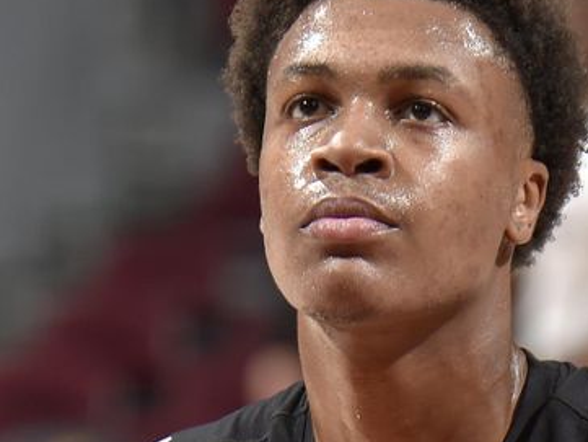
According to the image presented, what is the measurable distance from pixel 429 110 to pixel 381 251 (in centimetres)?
22

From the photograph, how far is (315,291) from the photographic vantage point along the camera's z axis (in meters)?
4.20

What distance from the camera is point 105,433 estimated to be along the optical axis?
579 inches

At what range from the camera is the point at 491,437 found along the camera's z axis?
4.52 metres

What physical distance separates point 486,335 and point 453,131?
30 centimetres

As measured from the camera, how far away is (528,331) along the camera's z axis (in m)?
9.23

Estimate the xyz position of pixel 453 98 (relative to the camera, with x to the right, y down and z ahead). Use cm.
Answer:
(18, -14, 433)

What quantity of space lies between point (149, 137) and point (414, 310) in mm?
15174

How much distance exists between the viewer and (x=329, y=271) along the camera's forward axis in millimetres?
4180

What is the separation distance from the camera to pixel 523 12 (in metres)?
4.59

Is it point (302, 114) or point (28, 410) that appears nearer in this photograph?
point (302, 114)

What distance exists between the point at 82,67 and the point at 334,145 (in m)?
14.7

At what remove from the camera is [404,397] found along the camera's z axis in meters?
4.45

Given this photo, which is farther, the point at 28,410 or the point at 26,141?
the point at 26,141

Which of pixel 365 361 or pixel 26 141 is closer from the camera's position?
pixel 365 361

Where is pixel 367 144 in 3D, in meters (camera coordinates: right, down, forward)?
(0.08, -0.08, 4.23)

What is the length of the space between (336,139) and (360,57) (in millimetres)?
121

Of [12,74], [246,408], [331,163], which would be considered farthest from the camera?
[12,74]

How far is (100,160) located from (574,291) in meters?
9.73

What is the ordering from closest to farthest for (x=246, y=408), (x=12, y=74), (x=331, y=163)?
(x=331, y=163)
(x=246, y=408)
(x=12, y=74)

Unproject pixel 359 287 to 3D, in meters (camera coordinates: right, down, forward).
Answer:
(0.07, 0.07, 4.17)

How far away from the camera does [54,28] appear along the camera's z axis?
1902 cm

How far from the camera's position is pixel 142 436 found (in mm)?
14678
